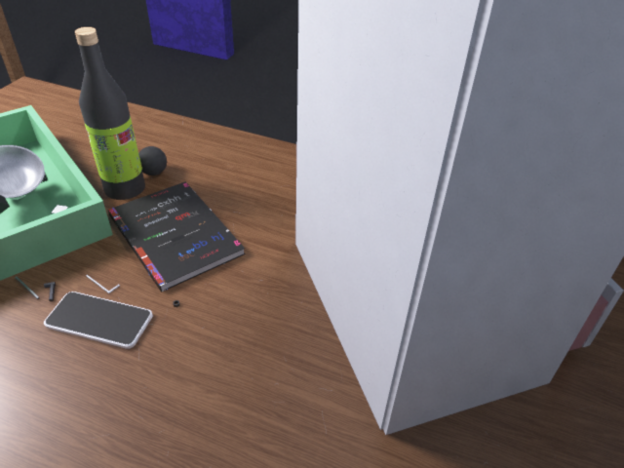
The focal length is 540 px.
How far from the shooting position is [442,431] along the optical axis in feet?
2.25

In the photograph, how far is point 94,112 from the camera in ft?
2.90

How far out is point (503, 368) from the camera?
663 millimetres

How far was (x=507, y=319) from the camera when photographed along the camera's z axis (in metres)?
0.59

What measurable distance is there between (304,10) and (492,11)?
1.194 feet

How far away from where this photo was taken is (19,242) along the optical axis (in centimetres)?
83.3

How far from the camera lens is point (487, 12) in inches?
13.05

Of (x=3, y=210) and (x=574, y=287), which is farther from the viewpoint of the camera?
(x=3, y=210)

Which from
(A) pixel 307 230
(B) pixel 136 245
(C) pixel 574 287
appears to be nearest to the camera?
(C) pixel 574 287

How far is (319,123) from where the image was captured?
678 millimetres

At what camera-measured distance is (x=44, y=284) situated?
0.84 meters

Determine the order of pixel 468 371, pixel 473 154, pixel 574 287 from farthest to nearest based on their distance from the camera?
pixel 468 371
pixel 574 287
pixel 473 154

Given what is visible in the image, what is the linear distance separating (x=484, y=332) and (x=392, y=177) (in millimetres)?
213

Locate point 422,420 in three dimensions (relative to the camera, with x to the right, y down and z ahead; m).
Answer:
(0.140, 0.237, 0.687)

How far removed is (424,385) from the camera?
2.049 ft

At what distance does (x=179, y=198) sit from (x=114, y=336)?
0.31 m

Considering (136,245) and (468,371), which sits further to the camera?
(136,245)

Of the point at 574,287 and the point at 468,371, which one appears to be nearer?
the point at 574,287

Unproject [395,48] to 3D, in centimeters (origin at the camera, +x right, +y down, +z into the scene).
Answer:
(6.9, -15.3, 44.7)

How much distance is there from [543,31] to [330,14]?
27.5 cm

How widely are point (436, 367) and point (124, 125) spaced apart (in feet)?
2.13

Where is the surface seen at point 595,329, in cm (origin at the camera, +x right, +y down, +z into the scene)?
(38.5, 12.9, 73.7)

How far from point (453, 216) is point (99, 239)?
67.8cm
